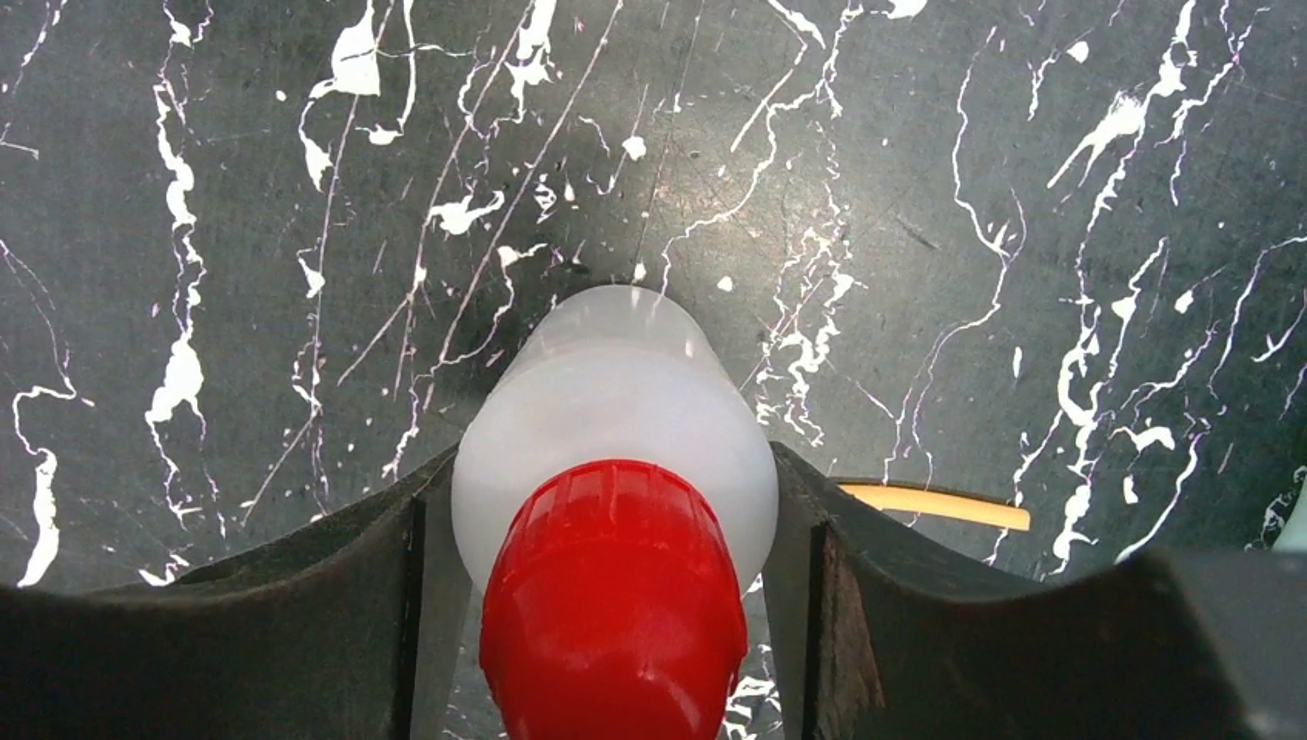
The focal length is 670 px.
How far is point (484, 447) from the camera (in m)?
0.109
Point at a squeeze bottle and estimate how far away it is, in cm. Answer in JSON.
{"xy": [614, 501], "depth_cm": 8.9}
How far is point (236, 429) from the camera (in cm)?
20.6
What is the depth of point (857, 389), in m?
0.219
